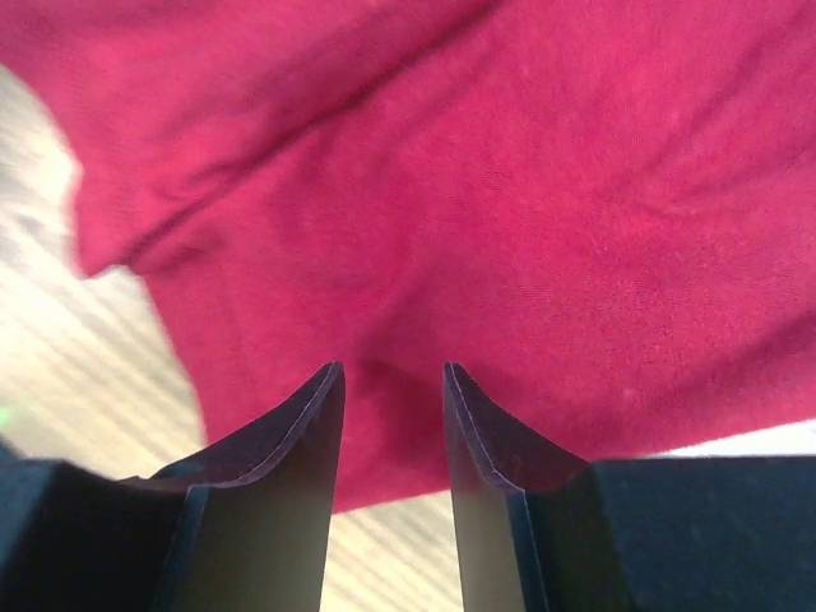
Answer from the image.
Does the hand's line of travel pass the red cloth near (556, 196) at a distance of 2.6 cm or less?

No

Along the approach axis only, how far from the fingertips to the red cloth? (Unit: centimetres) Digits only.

3.7

